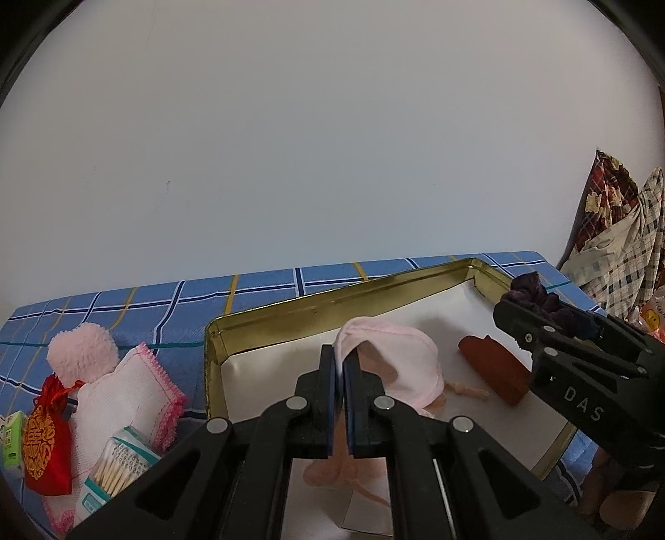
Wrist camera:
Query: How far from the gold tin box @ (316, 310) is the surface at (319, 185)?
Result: ~0.153 meters
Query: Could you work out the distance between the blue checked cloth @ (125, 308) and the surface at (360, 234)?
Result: ~0.325 meters
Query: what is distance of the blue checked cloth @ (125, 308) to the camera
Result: ~0.247 meters
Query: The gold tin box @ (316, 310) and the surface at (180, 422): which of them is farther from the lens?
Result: the gold tin box @ (316, 310)
